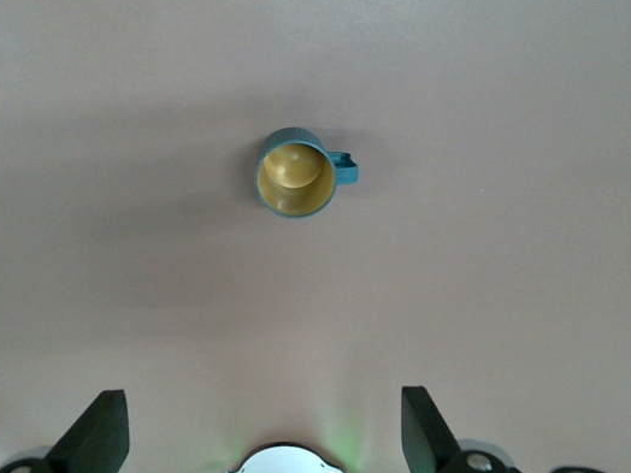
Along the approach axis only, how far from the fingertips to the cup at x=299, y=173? 16 inches
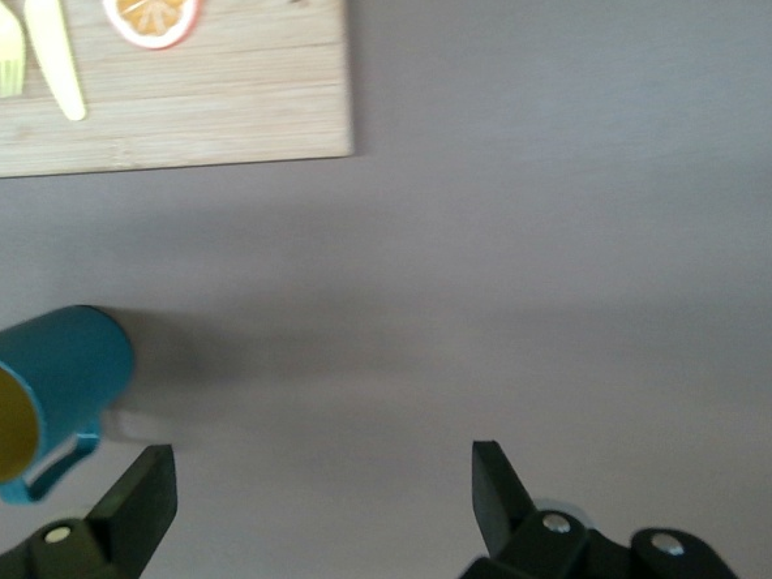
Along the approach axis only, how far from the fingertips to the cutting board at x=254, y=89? 6 inches
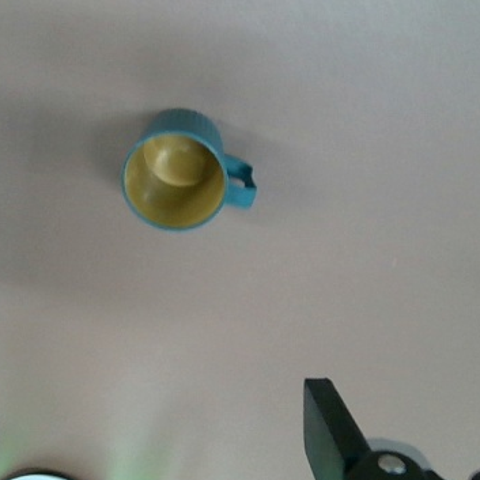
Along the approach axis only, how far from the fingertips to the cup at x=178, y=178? 13 inches
